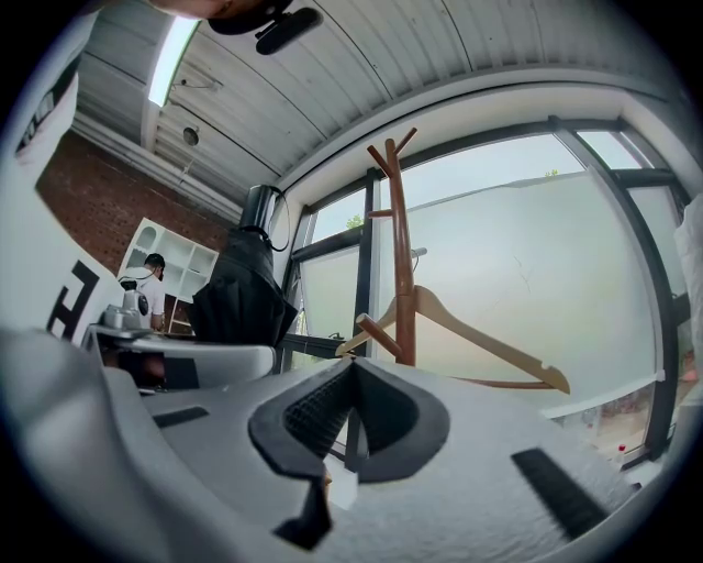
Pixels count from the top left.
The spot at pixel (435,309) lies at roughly 0.23 m from the camera.
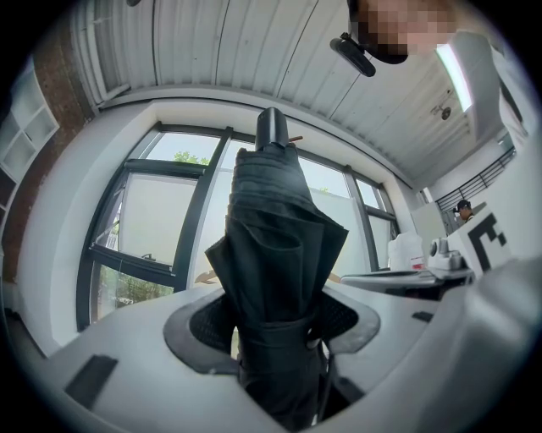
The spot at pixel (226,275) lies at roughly 0.07 m from the camera.
